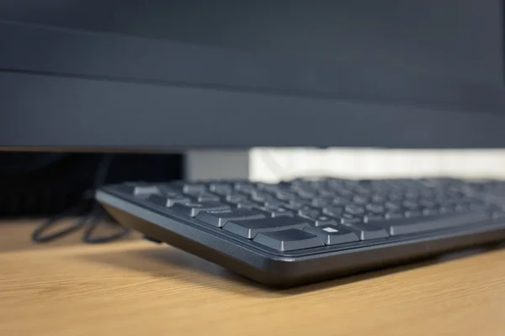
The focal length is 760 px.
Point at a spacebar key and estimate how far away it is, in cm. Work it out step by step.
Pixel: (429, 223)
Endpoints: (369, 223), (489, 217)
Span in pixels = sqrt((489 - 369)^2 + (223 - 217)^2) = 120 px
Actual span: about 7.5 cm
Distance from the camera = focal length * actual span / span in pixels = 760 * 7.5 / 120 = 47.5 cm
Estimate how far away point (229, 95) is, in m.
0.554
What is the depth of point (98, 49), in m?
0.502
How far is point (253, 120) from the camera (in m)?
0.566
